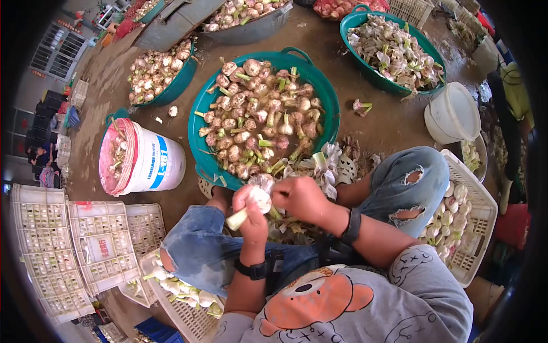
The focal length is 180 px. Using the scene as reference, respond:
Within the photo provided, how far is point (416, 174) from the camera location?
0.255 metres

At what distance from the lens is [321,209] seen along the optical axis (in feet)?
0.933

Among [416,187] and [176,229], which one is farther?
[176,229]

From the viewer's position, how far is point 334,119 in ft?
1.713

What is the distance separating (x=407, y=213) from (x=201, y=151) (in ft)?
2.170

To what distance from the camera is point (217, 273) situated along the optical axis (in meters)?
0.340

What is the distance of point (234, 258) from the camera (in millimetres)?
375

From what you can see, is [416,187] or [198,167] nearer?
[416,187]

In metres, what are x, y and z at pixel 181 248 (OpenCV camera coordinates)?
(-0.204, 0.171, 0.335)

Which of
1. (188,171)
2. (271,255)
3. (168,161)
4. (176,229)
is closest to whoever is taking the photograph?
(271,255)

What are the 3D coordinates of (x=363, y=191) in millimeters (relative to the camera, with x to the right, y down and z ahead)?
(256, 49, 436)

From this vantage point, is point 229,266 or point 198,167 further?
point 198,167

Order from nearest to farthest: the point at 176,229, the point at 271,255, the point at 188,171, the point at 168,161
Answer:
the point at 271,255 → the point at 176,229 → the point at 168,161 → the point at 188,171

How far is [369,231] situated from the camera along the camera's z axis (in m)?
0.265

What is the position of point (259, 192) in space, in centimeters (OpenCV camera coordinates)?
(-2.1, 3.5, 31.4)

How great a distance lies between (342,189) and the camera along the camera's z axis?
1.757ft

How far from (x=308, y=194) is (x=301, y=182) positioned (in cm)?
2.4

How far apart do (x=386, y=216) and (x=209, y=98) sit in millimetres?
724

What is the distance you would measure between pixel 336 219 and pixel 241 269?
215 millimetres

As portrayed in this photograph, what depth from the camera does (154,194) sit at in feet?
2.774

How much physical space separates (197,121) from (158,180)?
307 millimetres

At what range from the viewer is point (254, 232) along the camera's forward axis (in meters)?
0.308

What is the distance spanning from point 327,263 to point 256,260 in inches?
5.50
